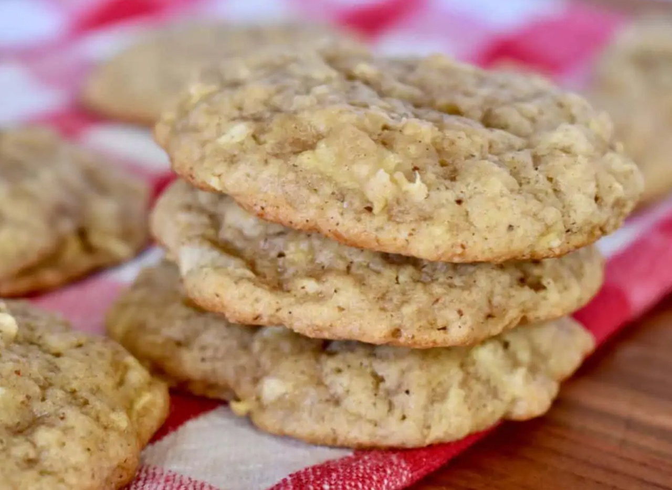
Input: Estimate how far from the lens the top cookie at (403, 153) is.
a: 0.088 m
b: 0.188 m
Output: b
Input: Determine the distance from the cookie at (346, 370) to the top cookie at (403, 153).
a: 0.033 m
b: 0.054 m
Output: a
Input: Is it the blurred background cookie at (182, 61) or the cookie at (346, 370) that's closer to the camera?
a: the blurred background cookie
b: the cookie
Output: b
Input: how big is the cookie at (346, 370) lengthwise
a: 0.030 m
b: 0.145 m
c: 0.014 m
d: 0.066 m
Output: d
